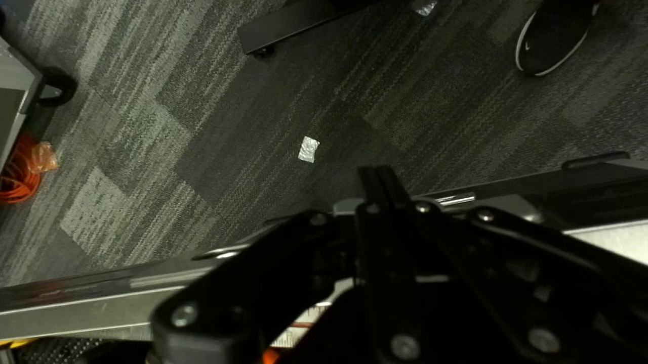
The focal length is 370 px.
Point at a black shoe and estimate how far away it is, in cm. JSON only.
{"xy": [557, 27], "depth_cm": 85.9}
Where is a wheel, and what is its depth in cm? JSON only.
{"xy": [57, 80], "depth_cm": 120.9}
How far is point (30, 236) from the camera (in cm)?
142.7
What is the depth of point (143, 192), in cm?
124.5
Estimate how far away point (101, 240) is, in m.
1.317
